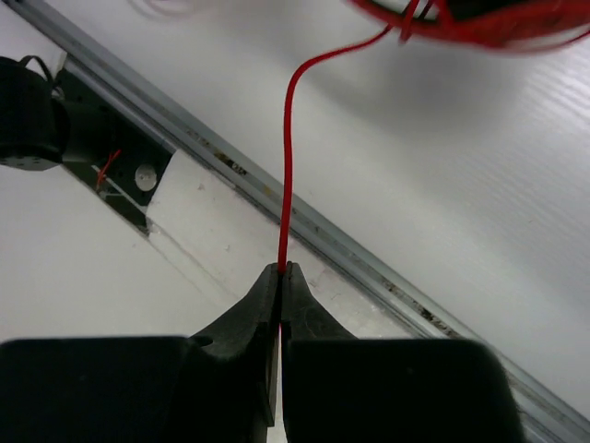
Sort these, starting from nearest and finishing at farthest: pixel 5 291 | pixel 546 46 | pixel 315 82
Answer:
pixel 546 46, pixel 315 82, pixel 5 291

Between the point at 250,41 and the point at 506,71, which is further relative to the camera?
the point at 250,41

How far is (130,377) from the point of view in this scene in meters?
0.031

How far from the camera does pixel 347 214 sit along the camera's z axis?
0.319 metres

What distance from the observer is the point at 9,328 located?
0.552 metres

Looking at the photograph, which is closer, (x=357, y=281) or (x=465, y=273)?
(x=465, y=273)

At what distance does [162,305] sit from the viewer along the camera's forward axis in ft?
1.376

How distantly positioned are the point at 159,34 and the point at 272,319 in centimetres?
38.8

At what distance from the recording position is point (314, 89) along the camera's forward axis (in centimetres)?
31.8

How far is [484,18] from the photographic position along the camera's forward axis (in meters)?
0.146

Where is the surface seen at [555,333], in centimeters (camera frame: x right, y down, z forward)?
(19.0, 8.0, 26.5)

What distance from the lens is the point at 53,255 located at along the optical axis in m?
0.492

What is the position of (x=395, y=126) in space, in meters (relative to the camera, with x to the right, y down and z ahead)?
(0.080, -0.079, 0.295)

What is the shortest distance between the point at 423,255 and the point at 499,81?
140mm

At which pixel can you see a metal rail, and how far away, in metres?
(369, 272), 0.316 metres

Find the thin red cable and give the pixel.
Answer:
(288, 138)

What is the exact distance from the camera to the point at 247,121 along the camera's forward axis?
13.72 inches

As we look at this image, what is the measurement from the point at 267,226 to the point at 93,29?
314 millimetres

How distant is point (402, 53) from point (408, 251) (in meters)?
0.158
